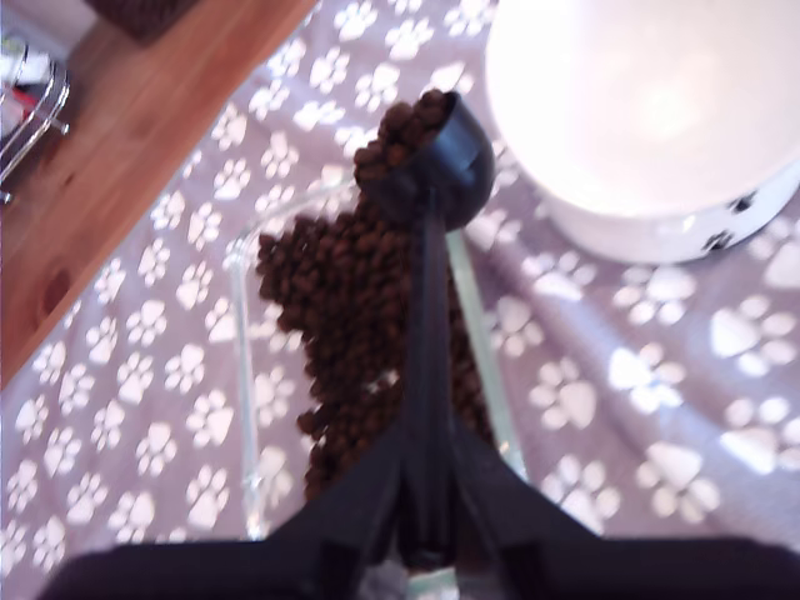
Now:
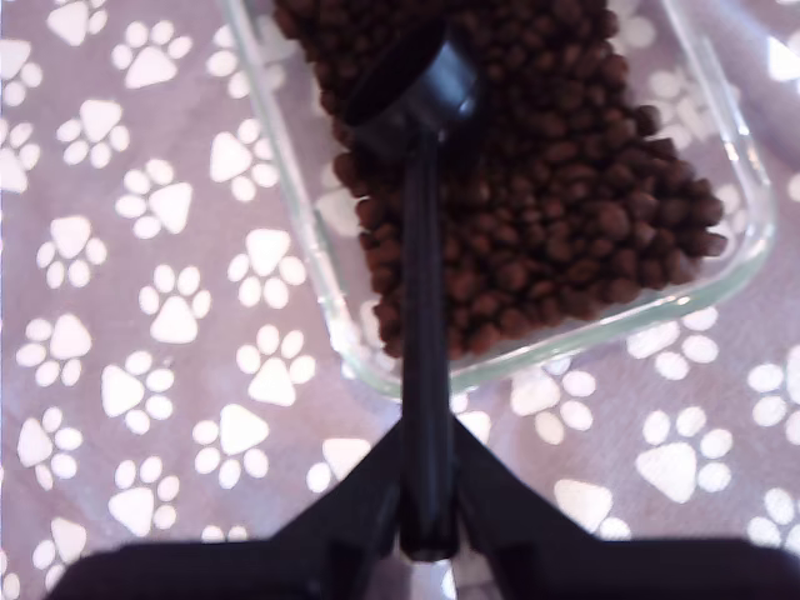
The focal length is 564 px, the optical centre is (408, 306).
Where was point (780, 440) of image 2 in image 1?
out of view
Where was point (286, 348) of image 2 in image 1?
hidden
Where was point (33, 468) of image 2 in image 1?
out of view
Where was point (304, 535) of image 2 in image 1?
on the gripper
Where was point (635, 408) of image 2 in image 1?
out of view
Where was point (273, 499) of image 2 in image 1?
out of view
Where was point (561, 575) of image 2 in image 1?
on the gripper
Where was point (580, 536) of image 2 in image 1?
on the gripper
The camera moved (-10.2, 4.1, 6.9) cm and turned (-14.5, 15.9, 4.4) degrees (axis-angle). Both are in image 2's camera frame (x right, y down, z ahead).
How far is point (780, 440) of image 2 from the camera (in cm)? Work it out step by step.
In image 1: out of view, so can't triangulate
Depth ≈ 19.3 cm
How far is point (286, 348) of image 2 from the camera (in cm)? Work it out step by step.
In image 1: hidden, so can't triangulate
Depth ≈ 22.6 cm
